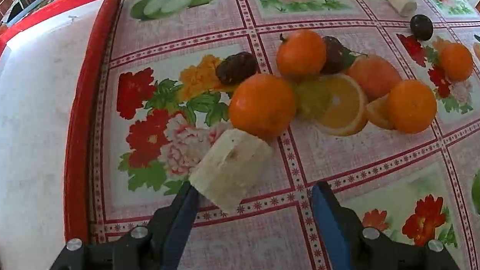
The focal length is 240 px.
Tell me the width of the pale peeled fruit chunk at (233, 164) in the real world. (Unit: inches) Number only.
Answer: 1.0
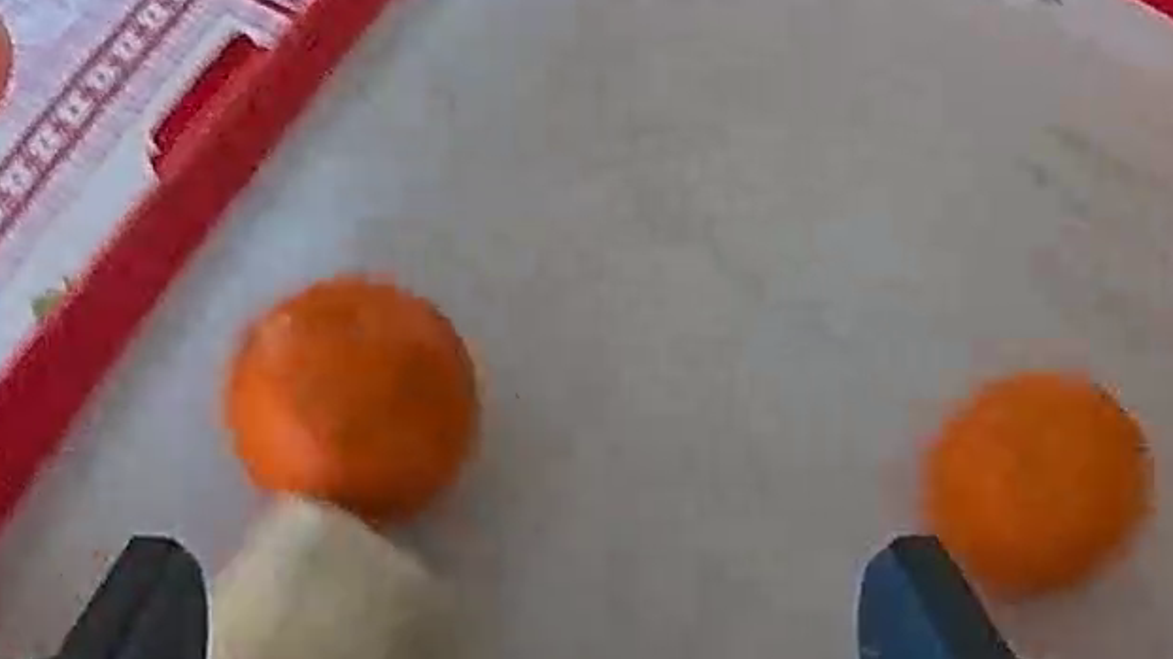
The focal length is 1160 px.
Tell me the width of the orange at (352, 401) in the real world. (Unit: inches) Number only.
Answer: 1.4
